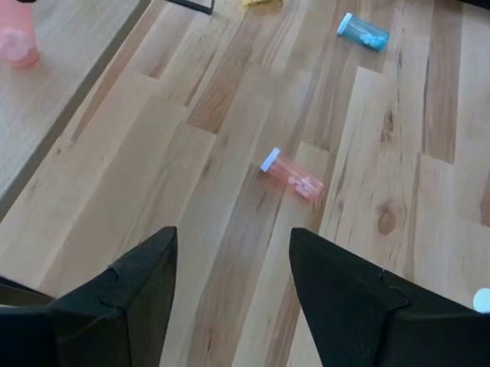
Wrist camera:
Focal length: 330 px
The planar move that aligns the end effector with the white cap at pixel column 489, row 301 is 9.6 inches right and 5.7 inches down.
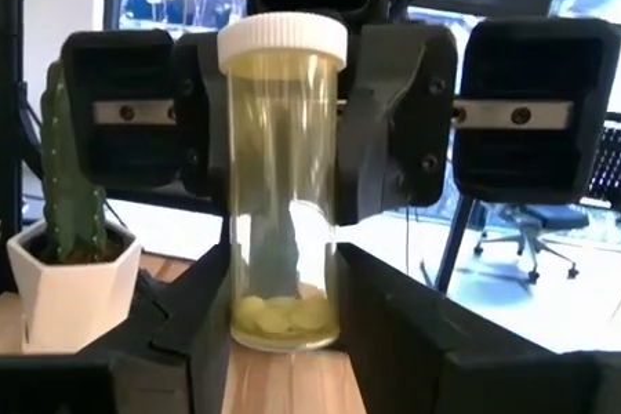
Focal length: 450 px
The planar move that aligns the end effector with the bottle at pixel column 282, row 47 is 0.1 inches left and 2.0 inches up.
